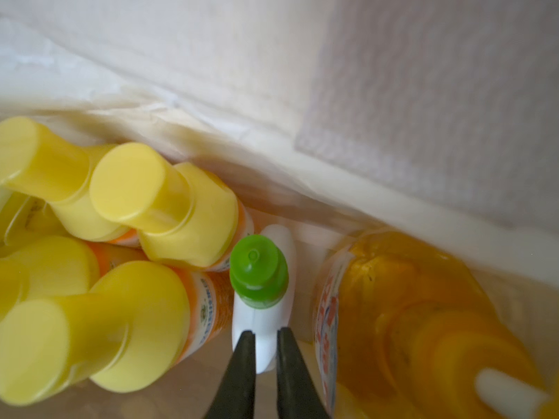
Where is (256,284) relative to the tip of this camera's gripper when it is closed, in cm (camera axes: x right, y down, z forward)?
(-0.5, -1.9, 0.7)

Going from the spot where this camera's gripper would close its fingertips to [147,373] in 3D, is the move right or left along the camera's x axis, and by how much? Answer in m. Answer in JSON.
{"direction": "left", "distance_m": 0.051}

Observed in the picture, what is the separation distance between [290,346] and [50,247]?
0.420 ft

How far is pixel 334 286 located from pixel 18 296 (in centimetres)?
14.5

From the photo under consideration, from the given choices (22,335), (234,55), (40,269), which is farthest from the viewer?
(40,269)

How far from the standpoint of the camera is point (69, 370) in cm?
6.6

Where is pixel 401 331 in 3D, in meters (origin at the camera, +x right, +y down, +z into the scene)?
(0.042, 0.040, 0.085)

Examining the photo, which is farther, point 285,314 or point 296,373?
point 285,314

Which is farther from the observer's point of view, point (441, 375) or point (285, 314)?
point (285, 314)

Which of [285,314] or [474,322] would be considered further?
[285,314]

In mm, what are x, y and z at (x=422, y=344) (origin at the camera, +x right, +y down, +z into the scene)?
(43, 38, 75)

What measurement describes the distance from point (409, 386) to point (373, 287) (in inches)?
1.43

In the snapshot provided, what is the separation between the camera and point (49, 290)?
0.102 metres

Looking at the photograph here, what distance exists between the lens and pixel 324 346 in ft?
0.391

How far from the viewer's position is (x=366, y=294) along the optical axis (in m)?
0.107

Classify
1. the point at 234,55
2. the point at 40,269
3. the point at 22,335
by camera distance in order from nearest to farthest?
the point at 234,55
the point at 22,335
the point at 40,269

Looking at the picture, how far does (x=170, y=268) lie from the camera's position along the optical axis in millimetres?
118

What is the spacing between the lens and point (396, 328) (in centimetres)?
8.9

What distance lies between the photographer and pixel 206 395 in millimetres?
218

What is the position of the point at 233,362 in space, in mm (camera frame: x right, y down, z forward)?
(-15, 45, 74)

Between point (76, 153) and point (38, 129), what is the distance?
1.6cm

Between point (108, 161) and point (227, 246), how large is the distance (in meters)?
0.062

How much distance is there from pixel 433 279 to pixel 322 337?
60 mm

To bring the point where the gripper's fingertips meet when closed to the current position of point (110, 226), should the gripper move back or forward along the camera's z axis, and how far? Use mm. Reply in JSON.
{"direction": "forward", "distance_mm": 21}

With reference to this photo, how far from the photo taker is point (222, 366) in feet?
0.806

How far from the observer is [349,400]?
0.098 metres

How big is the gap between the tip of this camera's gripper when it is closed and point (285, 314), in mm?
41
